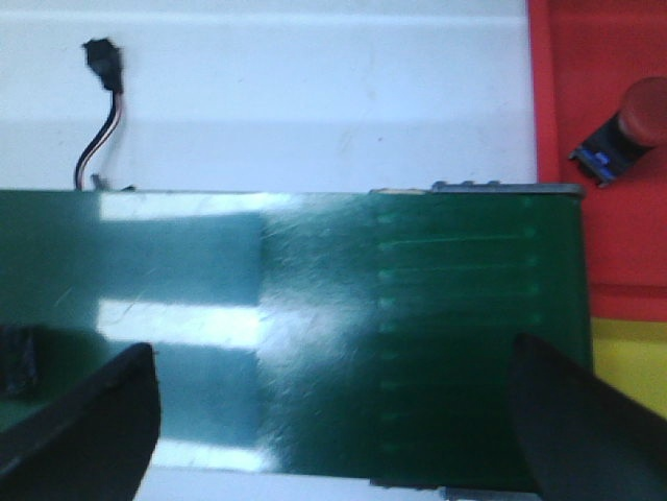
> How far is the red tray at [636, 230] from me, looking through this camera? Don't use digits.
thirty-two centimetres
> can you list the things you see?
green belt, red tray, yellow tray, red button, cable with black connector, gripper fingers
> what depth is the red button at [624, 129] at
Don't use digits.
twenty-seven centimetres
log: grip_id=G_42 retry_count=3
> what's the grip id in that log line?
G_42
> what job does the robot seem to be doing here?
it looks like it's sorting small parts between a green belt and coloured trays.
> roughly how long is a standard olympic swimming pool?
50 metres
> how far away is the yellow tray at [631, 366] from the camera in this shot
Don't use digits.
thirty-one centimetres
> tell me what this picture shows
a gripper is held over a shiny green surface like a conveyor belt, with a red tray holding a red-capped button and a yellow tray beside it.
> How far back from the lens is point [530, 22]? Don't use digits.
thirty-three centimetres
